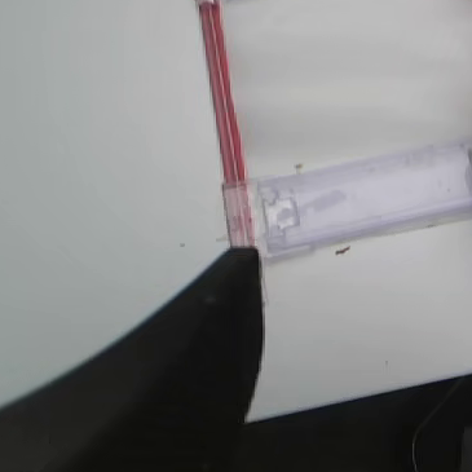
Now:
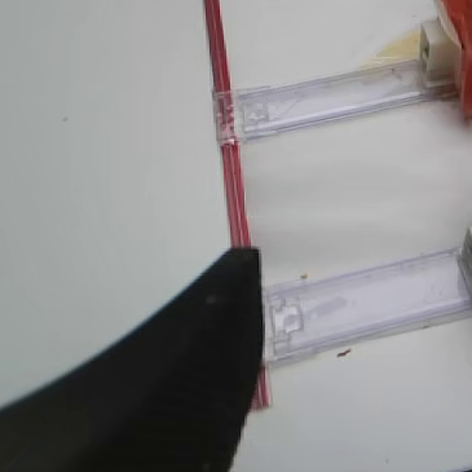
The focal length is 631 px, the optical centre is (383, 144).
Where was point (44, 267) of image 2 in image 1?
[3, 143]
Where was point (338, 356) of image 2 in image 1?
[336, 253]
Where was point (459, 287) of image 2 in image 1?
[469, 185]
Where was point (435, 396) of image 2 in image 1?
[437, 299]
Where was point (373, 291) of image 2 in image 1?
[374, 185]
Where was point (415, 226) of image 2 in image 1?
[424, 113]
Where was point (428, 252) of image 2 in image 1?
[437, 144]
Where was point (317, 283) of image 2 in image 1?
[313, 175]
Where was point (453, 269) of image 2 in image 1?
[463, 164]
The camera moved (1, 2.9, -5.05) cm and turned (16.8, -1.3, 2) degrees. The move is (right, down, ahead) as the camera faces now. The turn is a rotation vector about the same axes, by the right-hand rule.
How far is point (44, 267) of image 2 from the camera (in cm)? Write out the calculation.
Match in image 1: (3, 143)
Lens distortion: too large to triangulate
Depth by eye ~ 35.1 cm
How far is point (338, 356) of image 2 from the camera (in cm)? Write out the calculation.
Match in image 1: (336, 253)
Lens distortion: small
Corrected for the turn = (336, 253) rotated by (-16.8, 1.3, -2) degrees = (354, 461)
Shift in y = 461 - 356 = 105 px
Pixels from centre = 461 - 144 = 317 px
Depth = (focal length * move down - pixels from centre * move ahead) / shift = (631 * 2.9 - 317 * (-5.05)) / 105 = (1829.9 - (-1600.85)) / 105 = 3430.75 / 105 = 32.7 cm
